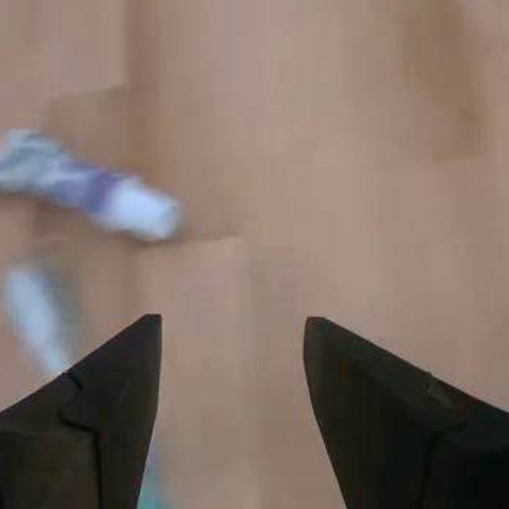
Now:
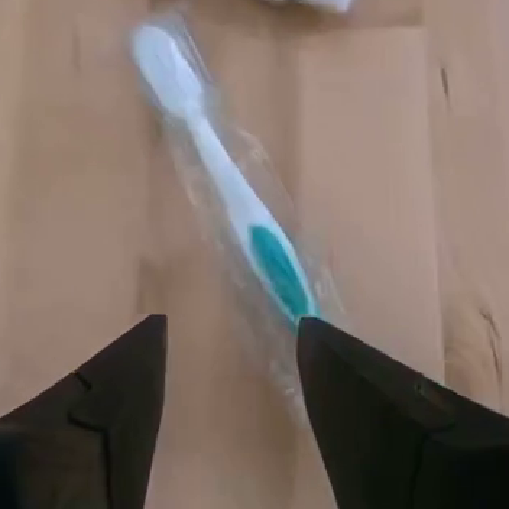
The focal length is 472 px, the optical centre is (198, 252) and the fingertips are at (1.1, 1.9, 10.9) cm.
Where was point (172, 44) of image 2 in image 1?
[31, 286]
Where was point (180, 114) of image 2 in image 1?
[33, 347]
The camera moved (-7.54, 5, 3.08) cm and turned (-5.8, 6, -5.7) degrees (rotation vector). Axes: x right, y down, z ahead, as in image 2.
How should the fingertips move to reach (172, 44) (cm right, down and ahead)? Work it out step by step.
In image 1: (31, 286)
Lens distortion: small
Corrected for the turn = (31, 286) rotated by (5.8, -6, 5.7) degrees = (-27, 219)
Shift in x = -27 − 172 = -199 px
Pixels from centre = -27 − 198 = -225 px
Depth = (focal length × move right − pixels from centre × move ahead) ÷ shift = (472 × (-7.54) − (-225) × 3.08) ÷ (-199) = (-3558.88 − (-693)) ÷ (-199) = -2865.88 ÷ (-199) = 14.4 cm
Right of the camera = (x − centre x) × depth ÷ focal length = (172 − 198) × 14.4 ÷ 472 = -0.8 cm
Down from the camera = (y − centre y) × depth ÷ focal length = (44 − 252) × 14.4 ÷ 472 = -6.3 cm
From the fingertips = (right, down, depth) − fingertips = (-0.8, -6.3, 14.4) − (1.1, 1.9, 10.9) = (-1.9, -8.2, 3.5) cm
Would closing now pinch that exact spot? no
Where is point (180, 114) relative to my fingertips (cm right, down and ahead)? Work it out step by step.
In image 1: (33, 347)
Lens distortion: small
Corrected for the turn = (33, 347) rotated by (5.8, -6, 5.7) degrees = (-29, 281)
Shift in x = -29 − 180 = -209 px
Pixels from centre = -29 − 198 = -227 px
Depth = (focal length × move right − pixels from centre × move ahead) ÷ shift = (472 × (-7.54) − (-227) × 3.08) ÷ (-209) = (-3558.88 − (-699.16)) ÷ (-209) = -2859.72 ÷ (-209) = 13.7 cm
Right of the camera = (x − centre x) × depth ÷ focal length = (180 − 198) × 13.7 ÷ 472 = -0.5 cm
Down from the camera = (y − centre y) × depth ÷ focal length = (114 − 252) × 13.7 ÷ 472 = -4.0 cm
From the fingertips = (right, down, depth) − fingertips = (-0.5, -4.0, 13.7) − (1.1, 1.9, 10.9) = (-1.6, -5.9, 2.8) cm
Would closing now pinch that exact spot? no
